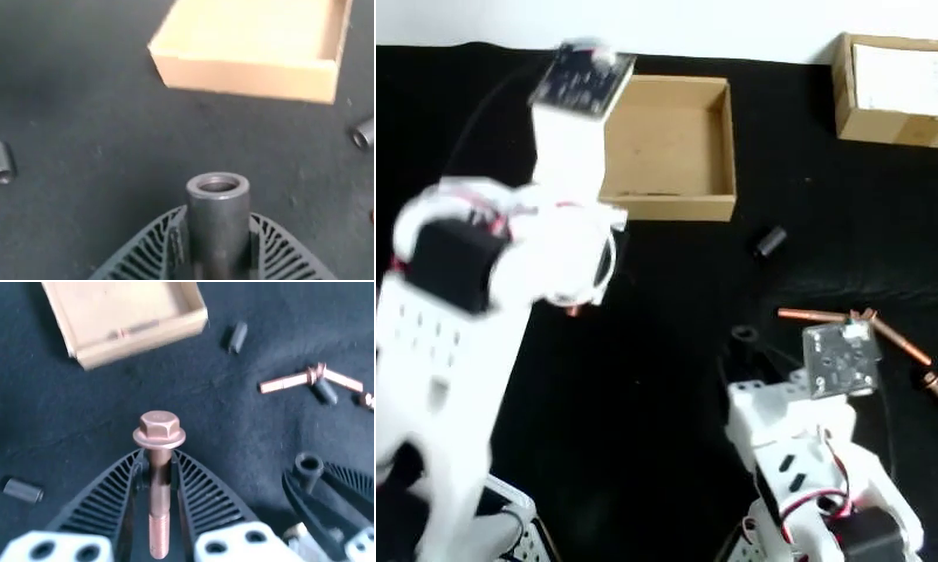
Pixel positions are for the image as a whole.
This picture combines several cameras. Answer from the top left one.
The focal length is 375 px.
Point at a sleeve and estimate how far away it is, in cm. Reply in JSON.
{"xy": [216, 227], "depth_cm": 11.2}
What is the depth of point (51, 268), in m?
0.268
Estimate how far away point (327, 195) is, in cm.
27.2
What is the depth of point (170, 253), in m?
0.108
